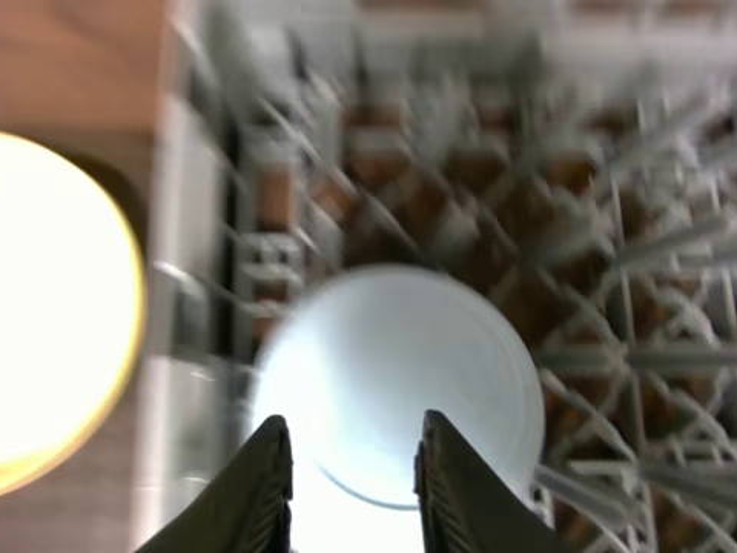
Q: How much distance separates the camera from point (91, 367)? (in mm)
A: 254 mm
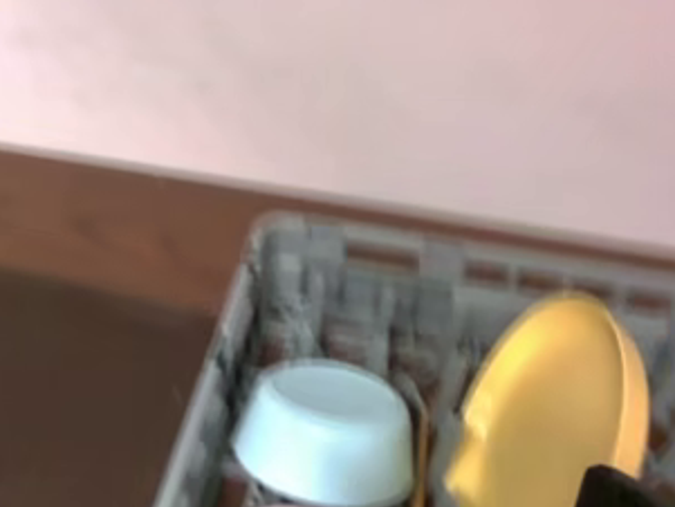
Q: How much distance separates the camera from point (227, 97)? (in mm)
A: 720 mm
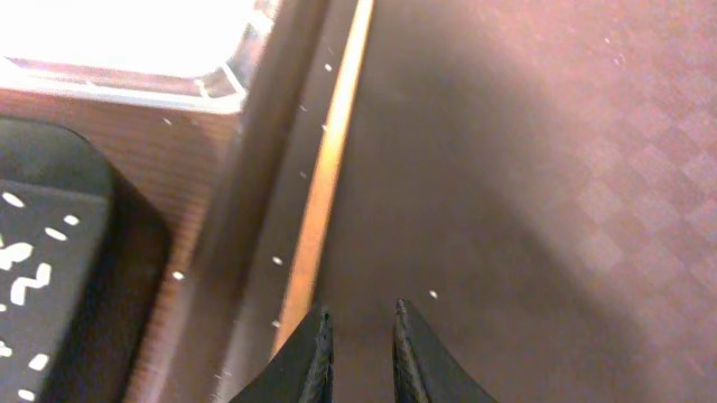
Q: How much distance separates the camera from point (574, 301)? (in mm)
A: 114 mm
